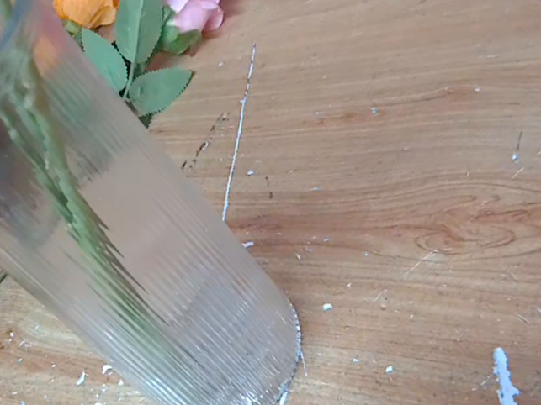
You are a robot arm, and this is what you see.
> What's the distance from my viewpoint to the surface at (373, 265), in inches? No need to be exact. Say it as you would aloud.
Twelve inches.
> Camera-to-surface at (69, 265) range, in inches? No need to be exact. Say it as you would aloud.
Seven inches.
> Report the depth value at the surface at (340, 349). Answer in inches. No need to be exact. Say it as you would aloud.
Eleven inches.
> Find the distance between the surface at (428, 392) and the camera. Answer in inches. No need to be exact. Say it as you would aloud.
Ten inches.
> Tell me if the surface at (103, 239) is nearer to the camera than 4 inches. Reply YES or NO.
NO.
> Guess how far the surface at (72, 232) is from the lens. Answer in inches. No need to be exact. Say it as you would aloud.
Seven inches.
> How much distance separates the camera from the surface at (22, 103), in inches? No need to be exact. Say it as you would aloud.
Six inches.
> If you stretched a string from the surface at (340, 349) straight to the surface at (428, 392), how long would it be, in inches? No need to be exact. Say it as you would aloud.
Two inches.
